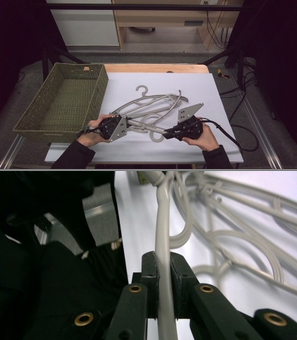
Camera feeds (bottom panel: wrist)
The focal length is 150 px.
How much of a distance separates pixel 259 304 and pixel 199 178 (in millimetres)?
276

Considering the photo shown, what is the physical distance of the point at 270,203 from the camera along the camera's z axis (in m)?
0.270

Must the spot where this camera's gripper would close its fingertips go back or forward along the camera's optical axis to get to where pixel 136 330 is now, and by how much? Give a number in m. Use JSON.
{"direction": "back", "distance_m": 0.063}

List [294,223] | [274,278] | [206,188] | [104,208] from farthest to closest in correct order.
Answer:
1. [104,208]
2. [206,188]
3. [294,223]
4. [274,278]

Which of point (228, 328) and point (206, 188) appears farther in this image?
point (206, 188)

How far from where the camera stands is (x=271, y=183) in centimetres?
29.2

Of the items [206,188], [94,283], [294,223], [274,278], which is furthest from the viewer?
[94,283]

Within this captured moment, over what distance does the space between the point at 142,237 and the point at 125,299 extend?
23.4 cm

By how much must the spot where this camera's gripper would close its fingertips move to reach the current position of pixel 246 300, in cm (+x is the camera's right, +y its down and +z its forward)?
(12.1, 5.0, 8.7)

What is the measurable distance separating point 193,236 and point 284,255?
0.429 feet

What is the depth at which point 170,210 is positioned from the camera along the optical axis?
0.314 m

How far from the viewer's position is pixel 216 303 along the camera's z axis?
61 mm

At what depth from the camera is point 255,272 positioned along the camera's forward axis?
0.214 meters

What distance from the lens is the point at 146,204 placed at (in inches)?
13.33

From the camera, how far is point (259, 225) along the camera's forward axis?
0.829 feet

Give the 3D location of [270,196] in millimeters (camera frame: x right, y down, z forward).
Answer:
(222, -107, 273)

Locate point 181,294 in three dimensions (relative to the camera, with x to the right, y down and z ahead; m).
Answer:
(0.017, 0.020, 0.078)

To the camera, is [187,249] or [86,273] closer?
[187,249]

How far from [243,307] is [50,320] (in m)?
0.297

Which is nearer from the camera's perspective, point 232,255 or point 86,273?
point 232,255

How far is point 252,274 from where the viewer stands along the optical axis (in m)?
0.214

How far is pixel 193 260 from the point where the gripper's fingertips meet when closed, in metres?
0.148

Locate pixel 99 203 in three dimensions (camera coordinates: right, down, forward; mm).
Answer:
(-480, -519, 1492)

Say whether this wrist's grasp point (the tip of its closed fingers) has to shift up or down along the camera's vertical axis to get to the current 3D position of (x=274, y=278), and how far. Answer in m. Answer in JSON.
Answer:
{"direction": "down", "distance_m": 0.022}

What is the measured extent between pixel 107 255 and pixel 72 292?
5.89 inches

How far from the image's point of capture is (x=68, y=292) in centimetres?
29.4

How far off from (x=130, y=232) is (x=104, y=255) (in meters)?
0.154
